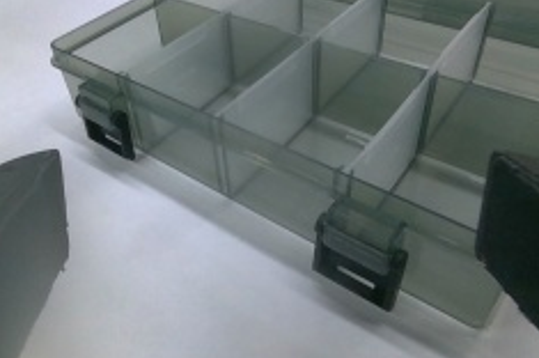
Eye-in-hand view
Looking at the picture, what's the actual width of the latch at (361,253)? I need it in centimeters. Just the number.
2.7
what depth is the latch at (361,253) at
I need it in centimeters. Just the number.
14.0
